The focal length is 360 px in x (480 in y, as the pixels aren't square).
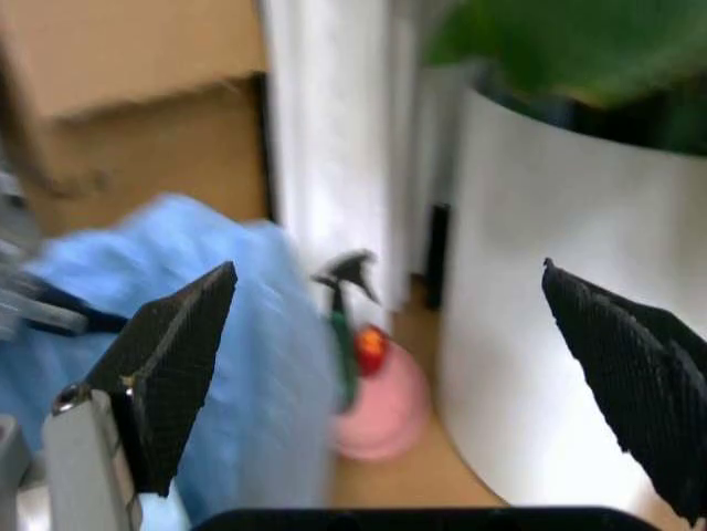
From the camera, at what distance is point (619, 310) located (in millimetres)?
88

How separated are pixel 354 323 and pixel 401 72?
1.090 feet

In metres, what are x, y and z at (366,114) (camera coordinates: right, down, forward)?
(0.029, -0.176, 0.542)

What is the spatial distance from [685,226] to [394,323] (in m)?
0.52

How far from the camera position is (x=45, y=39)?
41.7 centimetres

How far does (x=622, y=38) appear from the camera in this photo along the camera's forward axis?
0.14m

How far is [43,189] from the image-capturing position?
0.52m

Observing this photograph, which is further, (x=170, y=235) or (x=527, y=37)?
(x=170, y=235)

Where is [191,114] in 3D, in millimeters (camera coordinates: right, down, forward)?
(-267, -198, 610)

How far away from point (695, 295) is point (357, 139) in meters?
0.42

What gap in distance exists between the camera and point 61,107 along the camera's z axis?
43.1 cm

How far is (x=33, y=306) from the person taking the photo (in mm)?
219

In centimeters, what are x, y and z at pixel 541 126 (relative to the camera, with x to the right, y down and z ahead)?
(18.1, -9.9, 32.7)

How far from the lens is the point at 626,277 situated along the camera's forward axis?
32.8 cm

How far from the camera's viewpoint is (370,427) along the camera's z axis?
59.5 centimetres

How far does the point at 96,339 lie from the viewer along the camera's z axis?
24.9 centimetres

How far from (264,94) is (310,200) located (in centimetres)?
19.3

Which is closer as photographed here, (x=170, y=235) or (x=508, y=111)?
(x=170, y=235)

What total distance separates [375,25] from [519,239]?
0.30 metres

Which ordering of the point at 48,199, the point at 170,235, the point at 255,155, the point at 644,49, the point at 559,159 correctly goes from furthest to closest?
the point at 255,155
the point at 48,199
the point at 559,159
the point at 170,235
the point at 644,49

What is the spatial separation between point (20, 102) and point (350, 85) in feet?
1.43

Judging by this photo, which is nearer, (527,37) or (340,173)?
(527,37)

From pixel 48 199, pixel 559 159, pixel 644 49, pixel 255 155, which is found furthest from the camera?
pixel 255 155
